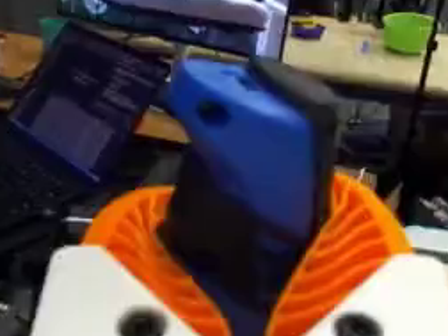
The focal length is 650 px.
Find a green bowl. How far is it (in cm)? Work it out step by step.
Pixel: (404, 24)
Edge pixels: (384, 33), (429, 33)
Apparent size = 429 - 384 = 45 px
Real size: about 17.2 cm
Depth = focal length * real size / apparent size = 650 * 17.2 / 45 = 248.4 cm
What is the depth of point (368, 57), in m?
2.460
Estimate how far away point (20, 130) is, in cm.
108.9
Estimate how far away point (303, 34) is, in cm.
266.7
